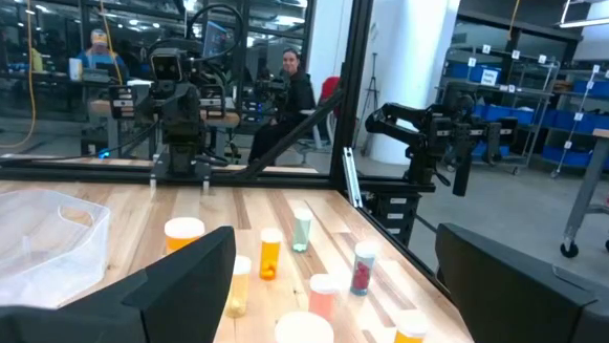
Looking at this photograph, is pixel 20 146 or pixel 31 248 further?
pixel 20 146

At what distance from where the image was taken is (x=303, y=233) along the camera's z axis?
20.10 inches

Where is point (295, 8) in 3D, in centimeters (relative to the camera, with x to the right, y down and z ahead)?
(-11.9, -202.9, 428.1)

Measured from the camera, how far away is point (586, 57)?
437.4 cm

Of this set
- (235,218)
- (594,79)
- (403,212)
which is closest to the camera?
(235,218)

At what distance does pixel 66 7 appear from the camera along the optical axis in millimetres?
3463

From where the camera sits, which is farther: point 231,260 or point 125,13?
point 125,13

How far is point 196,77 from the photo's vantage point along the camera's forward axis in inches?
24.61

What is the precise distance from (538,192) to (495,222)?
1.752 metres

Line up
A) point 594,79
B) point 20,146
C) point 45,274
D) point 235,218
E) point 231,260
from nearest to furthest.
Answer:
point 231,260
point 45,274
point 235,218
point 20,146
point 594,79

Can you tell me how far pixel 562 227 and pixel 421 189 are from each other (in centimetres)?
302.6

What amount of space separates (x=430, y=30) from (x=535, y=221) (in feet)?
7.927

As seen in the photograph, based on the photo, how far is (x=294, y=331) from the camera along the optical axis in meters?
0.257

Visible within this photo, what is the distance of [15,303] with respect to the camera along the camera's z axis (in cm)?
33.8

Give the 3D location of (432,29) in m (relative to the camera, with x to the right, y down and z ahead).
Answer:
(1.515, -1.676, 4.052)

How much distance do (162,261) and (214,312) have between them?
2.0 cm

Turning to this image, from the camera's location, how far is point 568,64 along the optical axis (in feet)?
15.017

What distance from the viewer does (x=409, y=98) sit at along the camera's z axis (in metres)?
4.252

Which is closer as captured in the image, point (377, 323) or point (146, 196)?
point (377, 323)

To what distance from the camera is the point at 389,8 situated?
14.079 ft

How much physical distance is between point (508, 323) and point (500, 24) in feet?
17.578

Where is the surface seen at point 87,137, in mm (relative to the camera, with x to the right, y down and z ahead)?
(-1638, -253, 2541)

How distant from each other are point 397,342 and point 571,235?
2.843 meters
